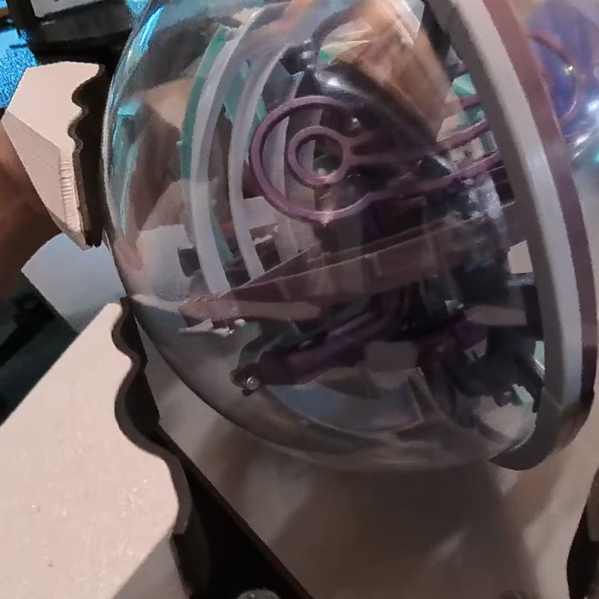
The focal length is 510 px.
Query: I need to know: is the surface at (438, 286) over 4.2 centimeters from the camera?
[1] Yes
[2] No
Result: 1
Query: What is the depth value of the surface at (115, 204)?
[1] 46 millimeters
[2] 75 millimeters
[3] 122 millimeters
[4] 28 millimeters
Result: 3
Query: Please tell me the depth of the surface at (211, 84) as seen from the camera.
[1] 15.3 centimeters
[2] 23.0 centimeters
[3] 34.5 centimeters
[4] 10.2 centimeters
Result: 4
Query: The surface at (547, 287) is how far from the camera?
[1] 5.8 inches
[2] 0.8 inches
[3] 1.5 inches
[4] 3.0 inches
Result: 4
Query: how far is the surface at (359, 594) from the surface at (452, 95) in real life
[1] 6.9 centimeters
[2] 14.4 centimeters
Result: 2
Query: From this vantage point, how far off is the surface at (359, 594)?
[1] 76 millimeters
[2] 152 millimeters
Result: 2
